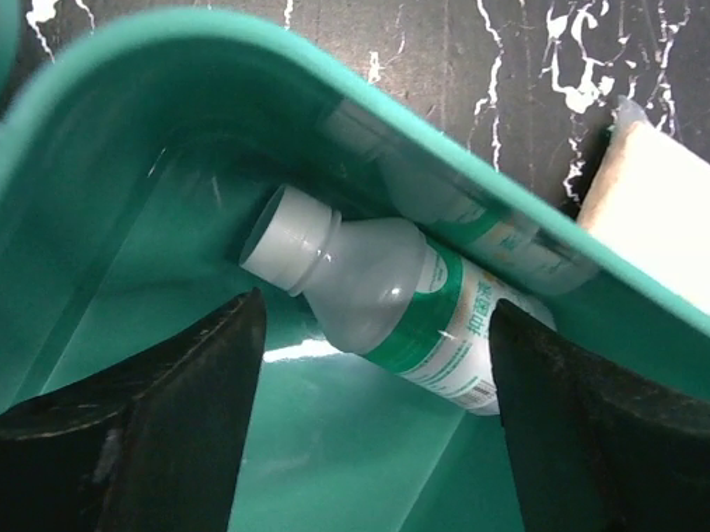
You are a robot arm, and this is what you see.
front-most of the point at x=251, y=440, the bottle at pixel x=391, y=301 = The bottle at pixel x=391, y=301.
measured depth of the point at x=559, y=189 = 8.8 inches.
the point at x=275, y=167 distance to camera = 6.9 inches.
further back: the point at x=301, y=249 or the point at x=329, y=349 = The point at x=329, y=349.
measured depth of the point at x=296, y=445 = 8.2 inches.
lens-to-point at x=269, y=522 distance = 8.4 inches.
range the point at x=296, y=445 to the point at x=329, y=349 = 1.5 inches.
